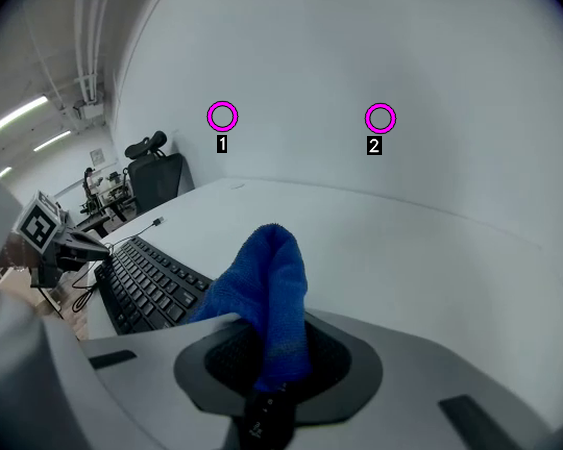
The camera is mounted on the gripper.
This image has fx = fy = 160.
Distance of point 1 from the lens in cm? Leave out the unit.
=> 55.1
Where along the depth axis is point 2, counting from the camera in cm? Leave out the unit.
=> 28.5
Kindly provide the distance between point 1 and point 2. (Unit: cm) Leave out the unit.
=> 56.7
